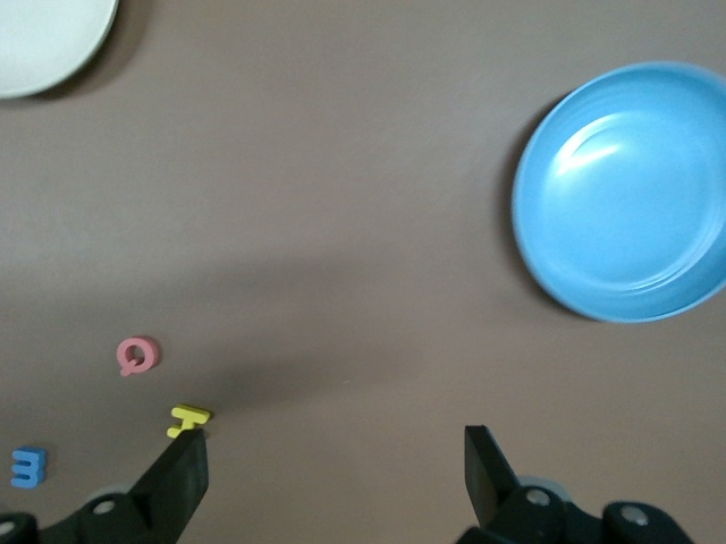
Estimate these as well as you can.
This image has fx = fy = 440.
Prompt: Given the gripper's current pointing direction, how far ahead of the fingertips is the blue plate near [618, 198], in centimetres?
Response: ~20.3 cm

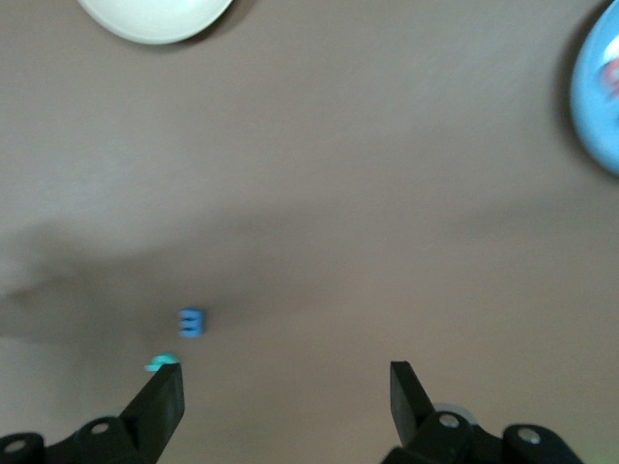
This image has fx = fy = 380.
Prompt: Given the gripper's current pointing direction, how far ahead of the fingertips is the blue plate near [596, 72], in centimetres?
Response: ~21.5 cm

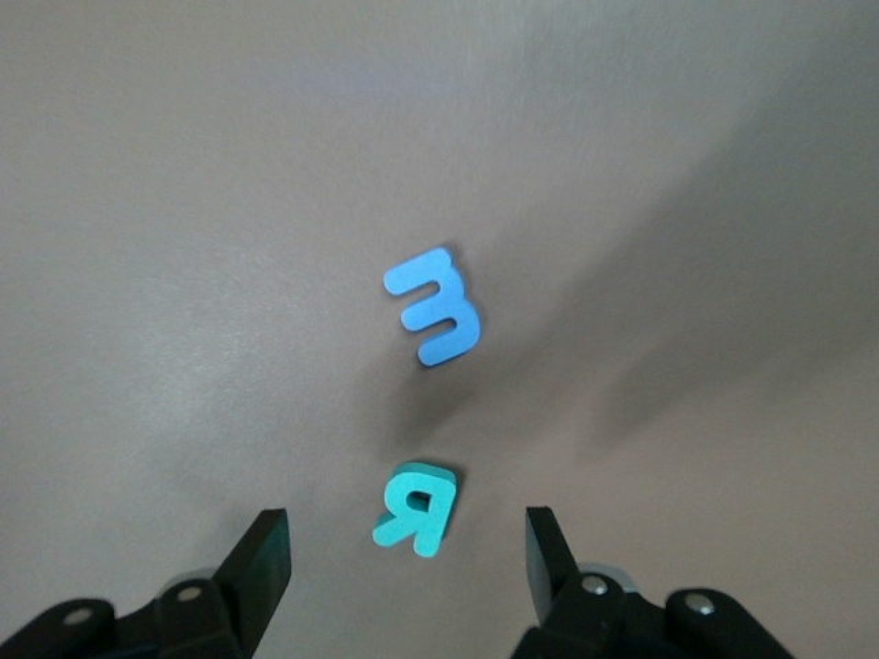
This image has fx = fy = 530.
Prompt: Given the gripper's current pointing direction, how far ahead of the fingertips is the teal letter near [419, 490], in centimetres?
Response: ~3.7 cm

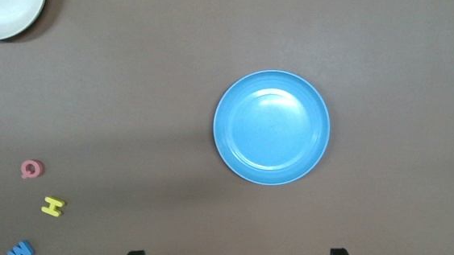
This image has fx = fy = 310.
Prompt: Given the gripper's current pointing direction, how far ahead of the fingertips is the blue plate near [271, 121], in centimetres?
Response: ~39.3 cm

